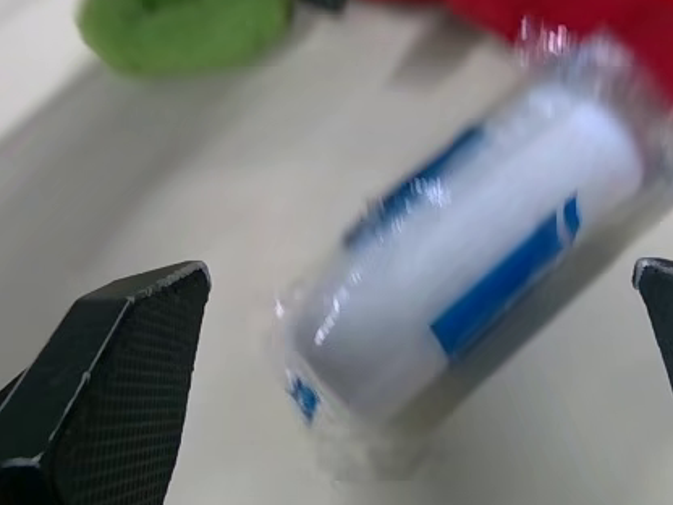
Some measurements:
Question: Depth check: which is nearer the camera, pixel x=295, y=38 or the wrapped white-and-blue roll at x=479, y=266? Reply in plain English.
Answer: In this photo, of pixel x=295, y=38 and the wrapped white-and-blue roll at x=479, y=266, the one closer to the camera is the wrapped white-and-blue roll at x=479, y=266.

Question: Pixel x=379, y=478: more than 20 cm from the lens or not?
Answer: no

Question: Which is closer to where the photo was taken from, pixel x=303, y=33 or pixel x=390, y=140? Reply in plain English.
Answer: Of the two, pixel x=303, y=33 and pixel x=390, y=140, the one nearest the camera is pixel x=390, y=140.

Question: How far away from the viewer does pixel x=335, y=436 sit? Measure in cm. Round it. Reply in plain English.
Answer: Pixel x=335, y=436 has a depth from the camera of 13 cm.

